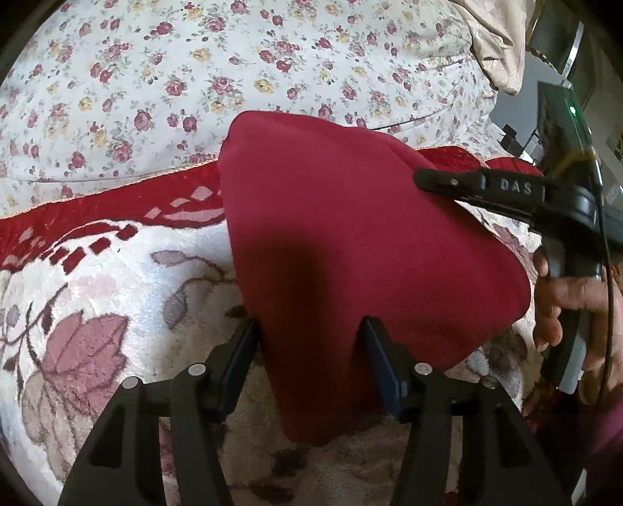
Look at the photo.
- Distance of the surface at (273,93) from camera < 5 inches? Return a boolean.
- False
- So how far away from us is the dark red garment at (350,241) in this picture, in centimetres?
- About 12.9 centimetres from the camera.
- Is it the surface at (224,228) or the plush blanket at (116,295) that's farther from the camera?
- The surface at (224,228), it's more distant.
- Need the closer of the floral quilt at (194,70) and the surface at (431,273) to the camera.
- The surface at (431,273), by the look of it.
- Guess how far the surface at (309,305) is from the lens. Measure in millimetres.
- Roughly 115 millimetres.
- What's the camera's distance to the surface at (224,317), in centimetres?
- It's roughly 14.4 centimetres from the lens.
